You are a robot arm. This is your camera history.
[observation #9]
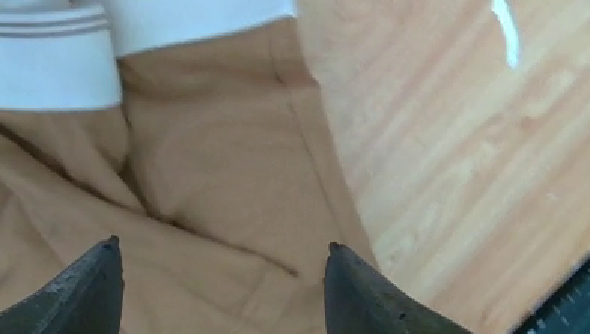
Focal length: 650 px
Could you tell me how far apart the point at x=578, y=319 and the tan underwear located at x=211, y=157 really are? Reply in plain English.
The Euclidean distance from the point at x=578, y=319 to the tan underwear located at x=211, y=157 measures 21.8 cm.
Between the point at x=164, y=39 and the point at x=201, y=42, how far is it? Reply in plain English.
From the point at x=201, y=42 to the point at x=164, y=39 it is 1.4 cm.
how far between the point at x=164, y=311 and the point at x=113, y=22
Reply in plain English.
The vector from the point at x=164, y=311 to the point at x=113, y=22 has a length of 12.1 cm.
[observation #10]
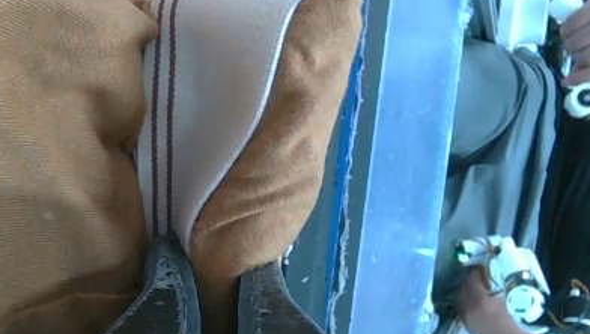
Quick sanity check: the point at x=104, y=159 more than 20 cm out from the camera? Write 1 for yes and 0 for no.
0
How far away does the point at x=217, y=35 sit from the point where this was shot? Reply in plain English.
The point at x=217, y=35 has a depth from the camera of 12.4 cm.
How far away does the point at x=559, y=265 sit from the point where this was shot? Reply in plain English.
From the viewpoint of this photo, the point at x=559, y=265 is 102.2 cm away.
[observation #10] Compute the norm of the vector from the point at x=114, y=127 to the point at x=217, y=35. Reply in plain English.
Measured point to point, the point at x=114, y=127 and the point at x=217, y=35 are 2.6 cm apart.
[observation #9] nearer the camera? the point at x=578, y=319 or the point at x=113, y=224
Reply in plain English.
Between the point at x=578, y=319 and the point at x=113, y=224, the one that comes first in depth is the point at x=113, y=224.
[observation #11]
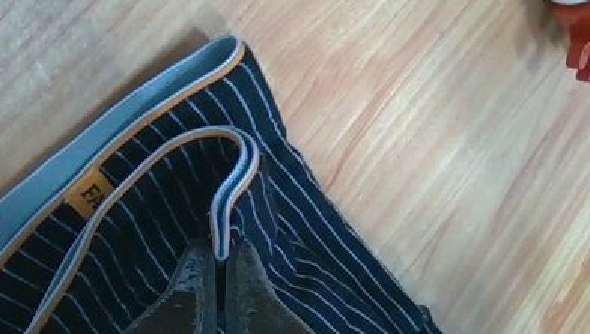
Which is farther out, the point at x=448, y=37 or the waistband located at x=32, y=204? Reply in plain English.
Between the waistband located at x=32, y=204 and the point at x=448, y=37, the one that lies farther from the camera is the point at x=448, y=37.
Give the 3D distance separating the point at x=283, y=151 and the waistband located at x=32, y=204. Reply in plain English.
The point at x=283, y=151 and the waistband located at x=32, y=204 are 6.9 cm apart.
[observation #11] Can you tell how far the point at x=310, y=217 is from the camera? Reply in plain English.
The camera's distance to the point at x=310, y=217 comes out to 19.5 cm.
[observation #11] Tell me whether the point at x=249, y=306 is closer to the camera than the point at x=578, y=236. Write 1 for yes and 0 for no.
1
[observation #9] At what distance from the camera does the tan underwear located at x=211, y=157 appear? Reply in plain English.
From where the picture was taken, the tan underwear located at x=211, y=157 is about 25.7 cm away.
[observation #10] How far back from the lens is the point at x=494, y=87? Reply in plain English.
Looking through the camera, the point at x=494, y=87 is about 92.4 cm away.
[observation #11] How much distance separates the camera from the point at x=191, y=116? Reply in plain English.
The point at x=191, y=116 has a depth from the camera of 15.7 cm.
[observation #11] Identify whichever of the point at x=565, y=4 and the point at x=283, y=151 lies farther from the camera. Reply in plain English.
Comparing the point at x=283, y=151 and the point at x=565, y=4, the more distant object is the point at x=565, y=4.
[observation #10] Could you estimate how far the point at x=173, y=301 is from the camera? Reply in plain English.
The distance from the camera to the point at x=173, y=301 is 10.2 cm.
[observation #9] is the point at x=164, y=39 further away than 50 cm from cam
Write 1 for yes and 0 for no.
0
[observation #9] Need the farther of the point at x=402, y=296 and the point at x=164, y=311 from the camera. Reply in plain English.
For the point at x=402, y=296 versus the point at x=164, y=311, the deeper object is the point at x=164, y=311.
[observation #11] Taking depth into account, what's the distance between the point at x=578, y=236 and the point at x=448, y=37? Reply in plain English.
The point at x=578, y=236 and the point at x=448, y=37 sit about 15.3 cm from each other.
